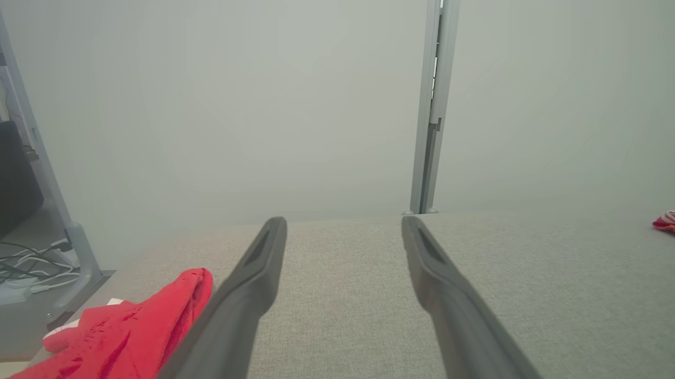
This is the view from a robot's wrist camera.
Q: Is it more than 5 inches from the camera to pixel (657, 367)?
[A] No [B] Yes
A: B
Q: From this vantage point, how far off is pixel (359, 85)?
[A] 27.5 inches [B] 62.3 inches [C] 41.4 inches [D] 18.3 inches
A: A
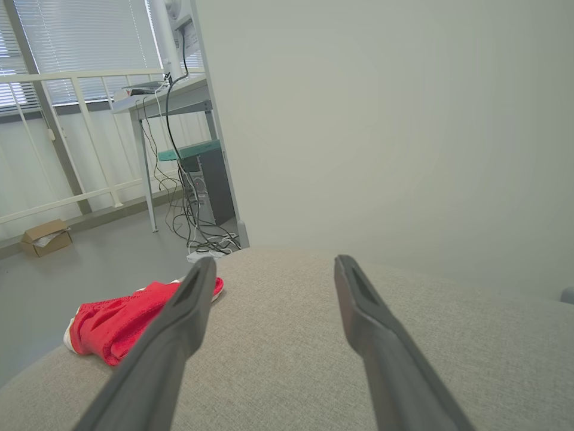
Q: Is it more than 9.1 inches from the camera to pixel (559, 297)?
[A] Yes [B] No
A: A
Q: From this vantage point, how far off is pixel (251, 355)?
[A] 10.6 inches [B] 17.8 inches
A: A
